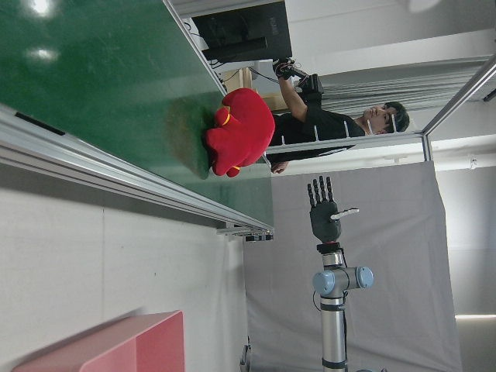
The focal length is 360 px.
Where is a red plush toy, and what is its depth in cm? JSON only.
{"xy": [240, 139], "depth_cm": 66.0}
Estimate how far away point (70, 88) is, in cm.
27.6
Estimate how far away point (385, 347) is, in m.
1.582
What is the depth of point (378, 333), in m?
1.595
